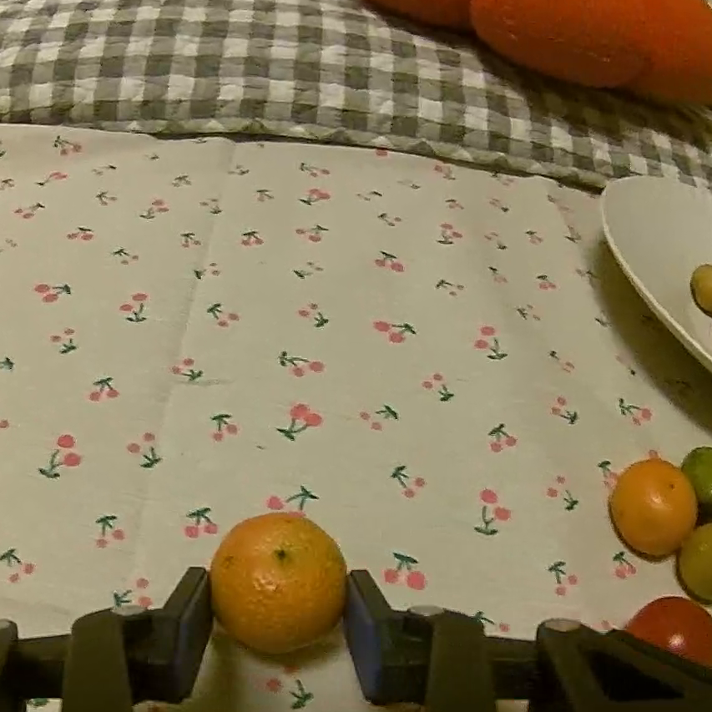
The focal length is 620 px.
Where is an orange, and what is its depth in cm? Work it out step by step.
Pixel: (275, 574)
Endpoints: (277, 512), (277, 653)
Apparent size = 653 - 512 = 141 px
Physical size ~ 3.4 cm
Distance = focal length * physical size / apparent size = 620 * 3.4 / 141 = 15.0 cm
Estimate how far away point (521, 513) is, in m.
0.21
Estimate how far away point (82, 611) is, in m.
0.18
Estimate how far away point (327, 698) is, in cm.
16.8
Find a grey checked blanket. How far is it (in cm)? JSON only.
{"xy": [219, 35], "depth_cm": 33.3}
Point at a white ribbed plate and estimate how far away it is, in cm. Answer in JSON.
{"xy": [669, 246], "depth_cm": 30.1}
